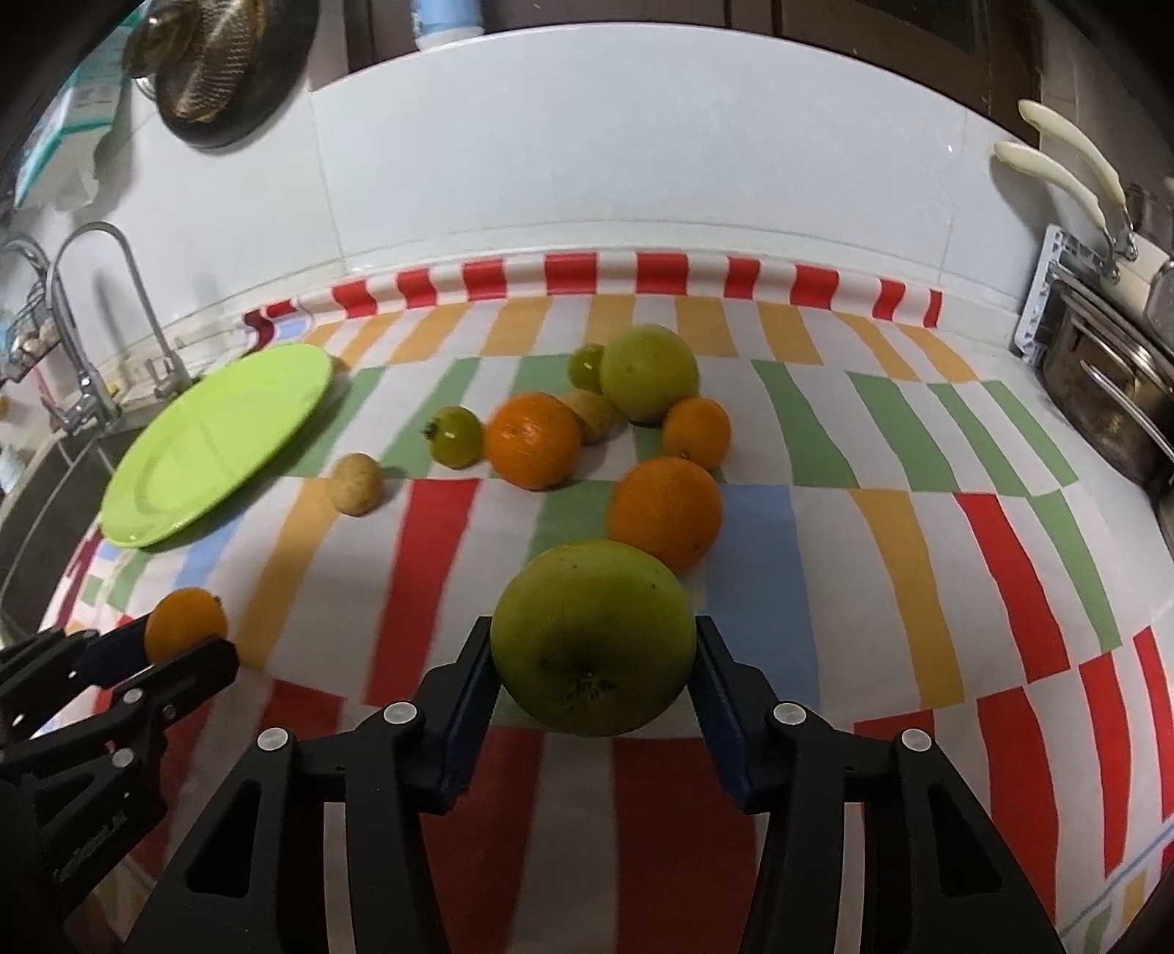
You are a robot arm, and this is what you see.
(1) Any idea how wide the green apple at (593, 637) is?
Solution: 4.7 centimeters
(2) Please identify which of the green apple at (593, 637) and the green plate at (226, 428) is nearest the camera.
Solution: the green apple
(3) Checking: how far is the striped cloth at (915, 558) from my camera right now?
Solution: 16.1 centimeters
